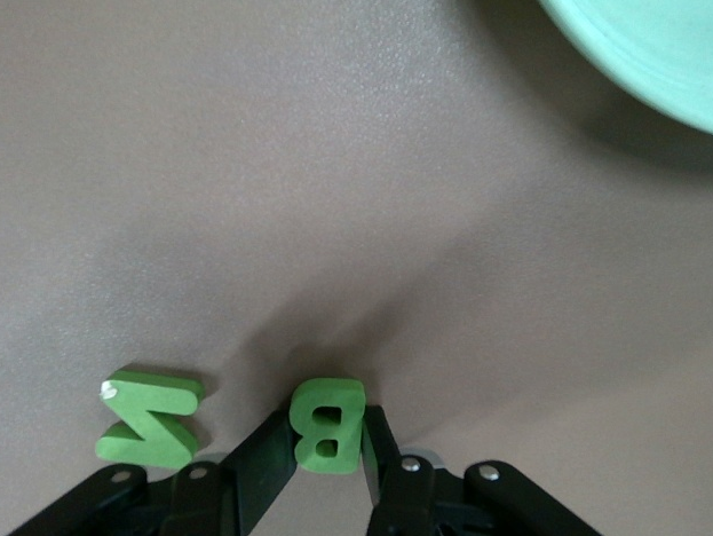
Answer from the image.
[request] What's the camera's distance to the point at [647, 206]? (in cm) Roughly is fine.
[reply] approx. 14 centimeters
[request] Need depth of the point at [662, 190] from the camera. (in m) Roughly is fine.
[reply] approx. 0.14 meters
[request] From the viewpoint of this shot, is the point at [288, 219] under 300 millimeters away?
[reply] yes
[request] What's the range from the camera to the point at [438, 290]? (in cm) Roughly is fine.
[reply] approx. 15 centimeters
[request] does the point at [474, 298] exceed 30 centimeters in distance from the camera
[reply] no
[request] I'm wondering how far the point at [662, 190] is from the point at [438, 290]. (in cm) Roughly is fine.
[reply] approx. 8 centimeters
